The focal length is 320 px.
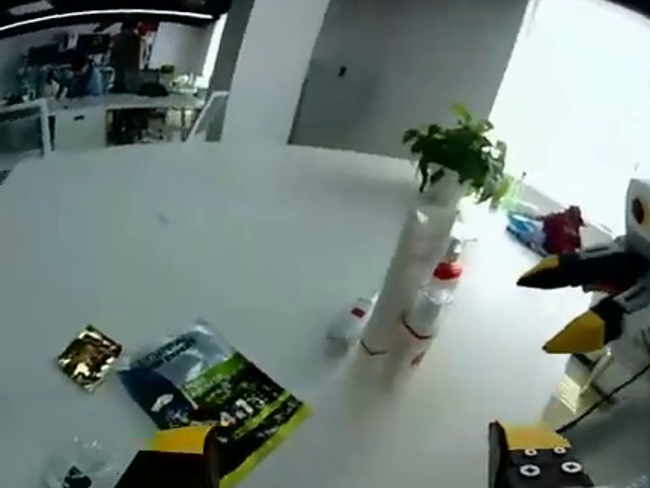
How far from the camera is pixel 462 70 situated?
2.299 meters

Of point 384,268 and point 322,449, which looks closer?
point 322,449

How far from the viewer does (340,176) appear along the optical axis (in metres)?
1.021

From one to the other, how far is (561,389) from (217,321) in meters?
0.497

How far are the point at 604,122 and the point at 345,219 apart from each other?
2257 millimetres

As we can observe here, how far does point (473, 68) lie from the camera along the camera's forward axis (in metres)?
2.227

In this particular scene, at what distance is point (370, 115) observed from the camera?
3.102 m

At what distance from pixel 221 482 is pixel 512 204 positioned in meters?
1.673

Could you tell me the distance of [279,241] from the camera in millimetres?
533

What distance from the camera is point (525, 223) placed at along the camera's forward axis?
1.011 metres

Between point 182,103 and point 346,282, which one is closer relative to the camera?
point 346,282

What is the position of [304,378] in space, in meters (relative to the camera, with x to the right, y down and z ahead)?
(-0.022, 0.133, 0.296)

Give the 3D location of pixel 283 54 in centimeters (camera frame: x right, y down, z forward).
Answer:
(-42.1, -178.3, 260.5)

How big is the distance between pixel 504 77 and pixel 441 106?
25.43 inches

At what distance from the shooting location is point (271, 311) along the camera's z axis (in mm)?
376

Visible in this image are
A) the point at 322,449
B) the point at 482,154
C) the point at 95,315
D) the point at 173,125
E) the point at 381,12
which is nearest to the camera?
the point at 322,449

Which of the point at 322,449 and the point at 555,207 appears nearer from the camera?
the point at 322,449

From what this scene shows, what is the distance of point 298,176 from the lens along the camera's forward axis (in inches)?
35.79

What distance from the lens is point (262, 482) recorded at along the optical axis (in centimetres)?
19.0

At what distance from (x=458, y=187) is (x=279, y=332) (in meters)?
0.847

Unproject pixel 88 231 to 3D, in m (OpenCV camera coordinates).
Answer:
(-0.395, -0.034, 0.422)

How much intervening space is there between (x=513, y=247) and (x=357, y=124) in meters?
2.705

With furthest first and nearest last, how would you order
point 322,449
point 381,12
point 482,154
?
point 381,12
point 482,154
point 322,449
